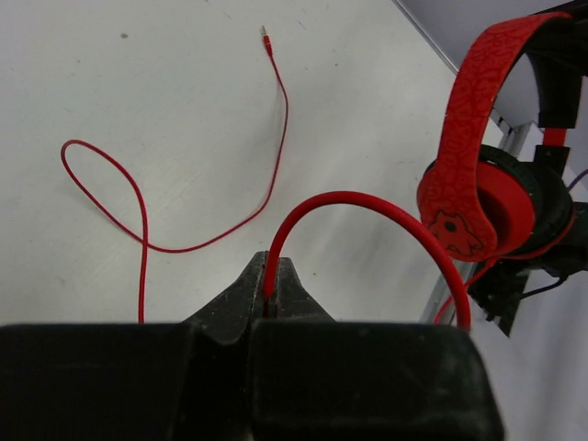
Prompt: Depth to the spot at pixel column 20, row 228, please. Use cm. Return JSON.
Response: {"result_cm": 29.7}

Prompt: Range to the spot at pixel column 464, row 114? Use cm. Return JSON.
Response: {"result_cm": 22.9}

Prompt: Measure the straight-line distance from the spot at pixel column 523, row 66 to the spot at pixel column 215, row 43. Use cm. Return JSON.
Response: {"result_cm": 52.7}

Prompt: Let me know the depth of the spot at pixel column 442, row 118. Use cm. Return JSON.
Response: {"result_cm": 57.5}

